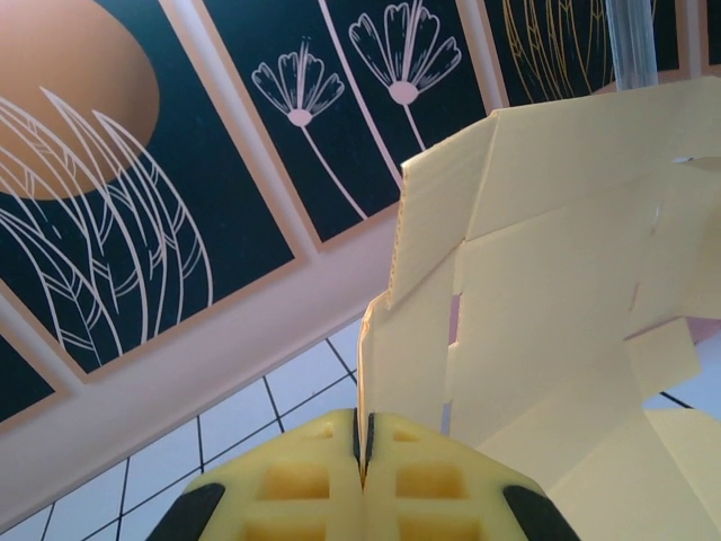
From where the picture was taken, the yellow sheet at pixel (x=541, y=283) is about 0.168m away.
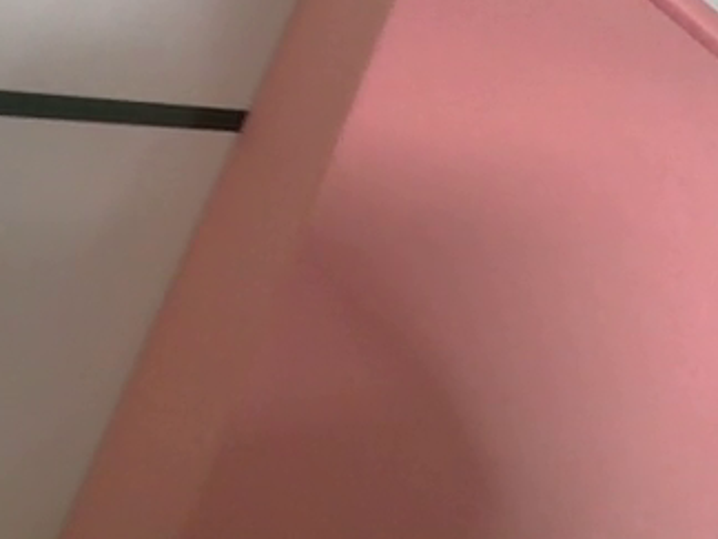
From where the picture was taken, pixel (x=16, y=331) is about 0.123m away.
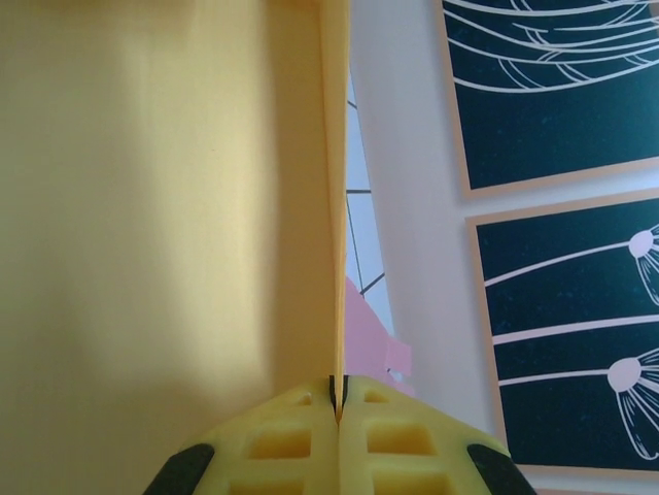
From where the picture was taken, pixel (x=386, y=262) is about 0.531m away.
